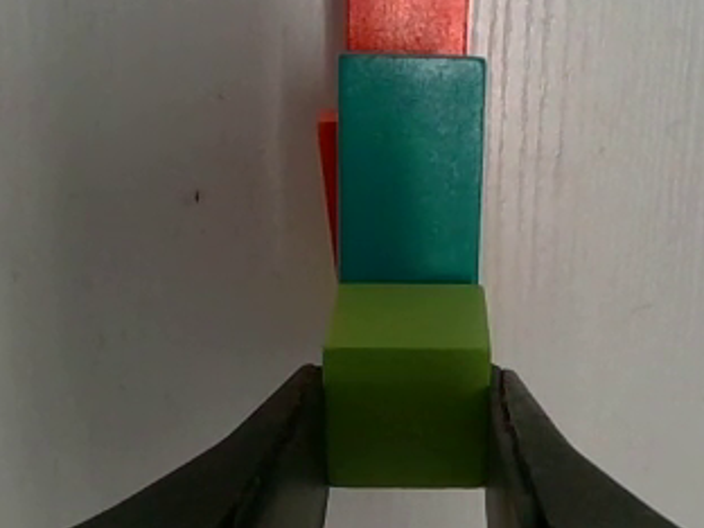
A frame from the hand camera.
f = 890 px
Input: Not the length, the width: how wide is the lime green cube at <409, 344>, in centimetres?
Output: around 2.5 centimetres
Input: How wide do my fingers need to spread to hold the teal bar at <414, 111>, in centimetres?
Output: around 2.5 centimetres
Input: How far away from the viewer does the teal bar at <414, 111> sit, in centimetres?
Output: around 15.2 centimetres
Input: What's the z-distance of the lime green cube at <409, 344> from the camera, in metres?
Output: around 0.134 metres
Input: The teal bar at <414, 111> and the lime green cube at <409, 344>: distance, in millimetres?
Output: around 43 millimetres
